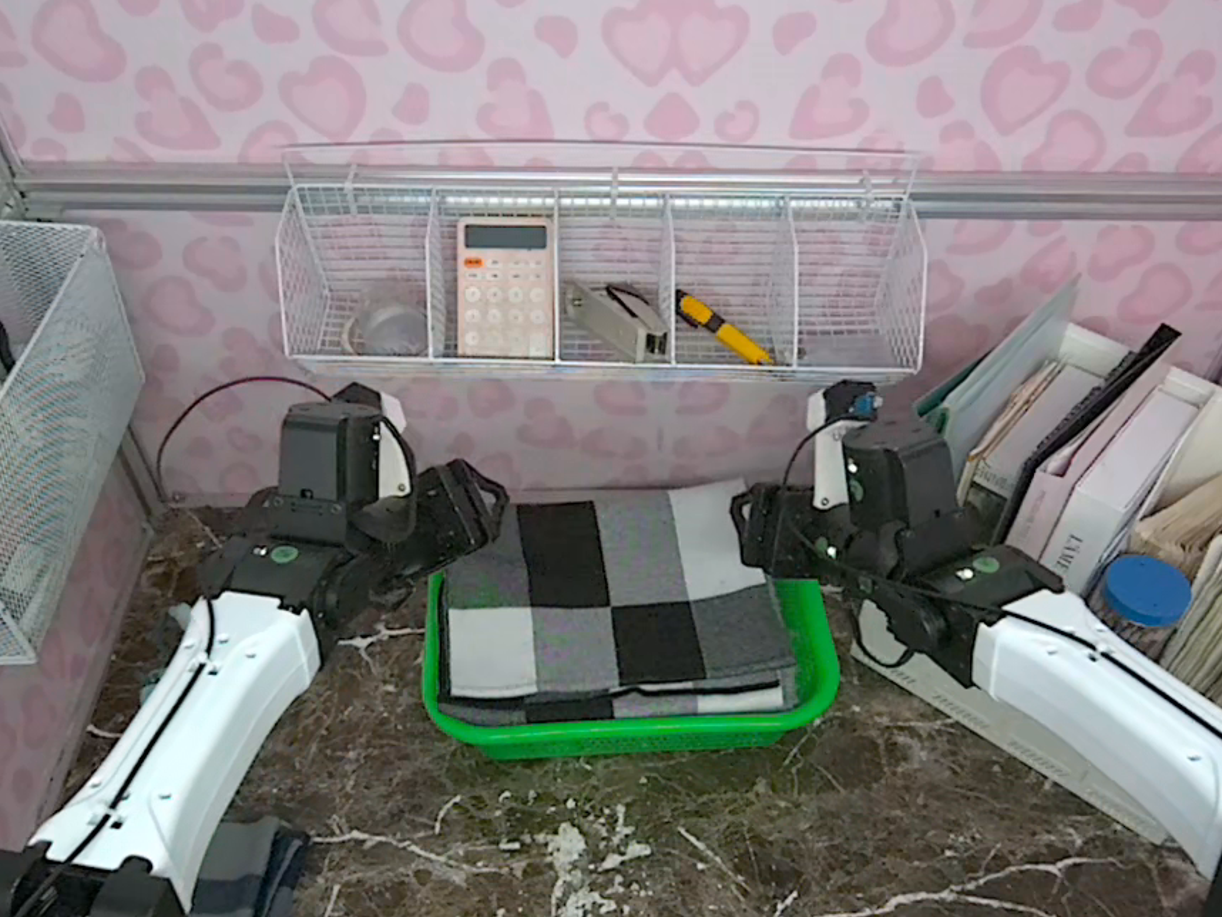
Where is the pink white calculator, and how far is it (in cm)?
(493, 318), 97.0 cm
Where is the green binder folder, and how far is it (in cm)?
(962, 406), 86.0 cm
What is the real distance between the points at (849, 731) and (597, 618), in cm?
27.0
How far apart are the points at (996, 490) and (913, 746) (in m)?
0.261
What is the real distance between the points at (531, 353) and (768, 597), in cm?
31.8
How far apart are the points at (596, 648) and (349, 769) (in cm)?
26.5
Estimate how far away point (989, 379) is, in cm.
88.0
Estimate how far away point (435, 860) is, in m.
0.951
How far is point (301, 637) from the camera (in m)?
0.584
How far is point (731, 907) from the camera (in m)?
0.920
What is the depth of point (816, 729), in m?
1.032
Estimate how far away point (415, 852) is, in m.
0.959
